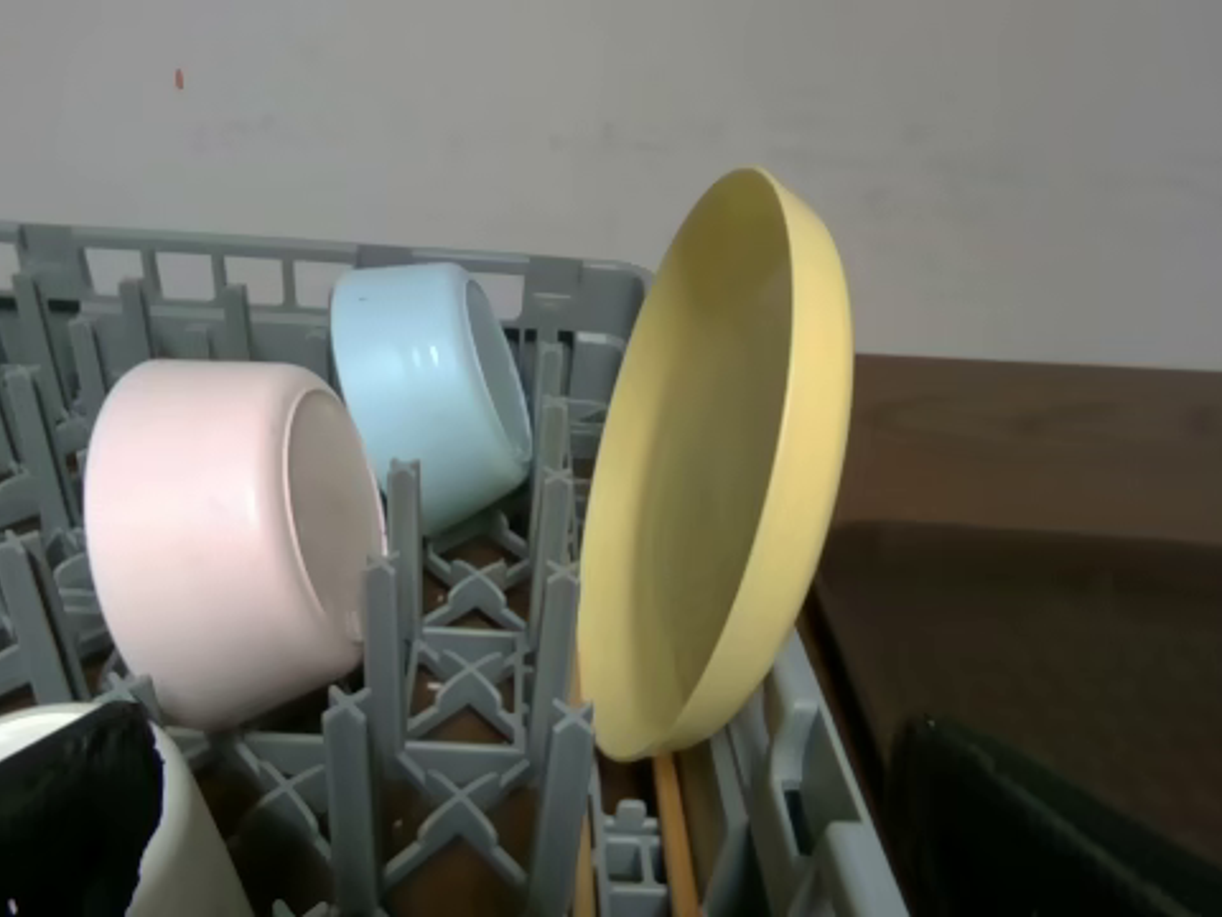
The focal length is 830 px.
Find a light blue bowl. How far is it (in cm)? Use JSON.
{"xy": [421, 347], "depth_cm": 31.2}
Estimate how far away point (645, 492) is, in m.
0.330
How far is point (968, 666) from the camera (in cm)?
34.8
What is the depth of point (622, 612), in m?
0.315
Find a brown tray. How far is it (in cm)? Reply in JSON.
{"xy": [1116, 650], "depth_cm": 36.1}
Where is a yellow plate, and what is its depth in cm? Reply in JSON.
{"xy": [726, 421], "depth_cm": 28.1}
